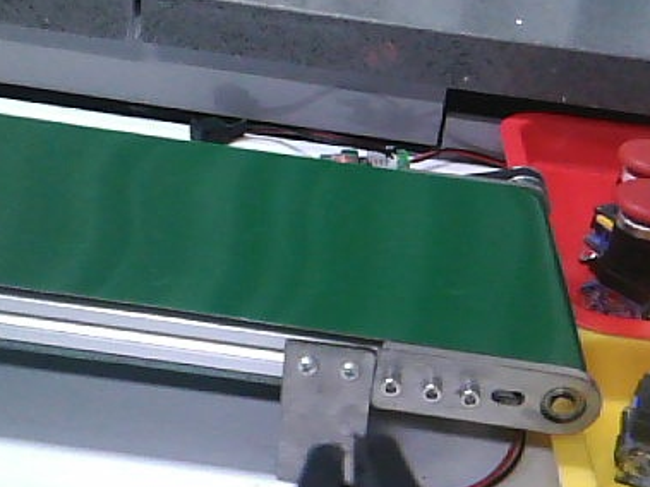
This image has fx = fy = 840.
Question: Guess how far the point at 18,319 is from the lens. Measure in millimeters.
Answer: Approximately 309 mm

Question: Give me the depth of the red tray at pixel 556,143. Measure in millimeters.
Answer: Approximately 595 mm

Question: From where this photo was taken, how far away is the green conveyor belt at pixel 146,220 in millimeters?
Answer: Approximately 359 mm

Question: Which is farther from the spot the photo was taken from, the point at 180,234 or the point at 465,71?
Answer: The point at 465,71

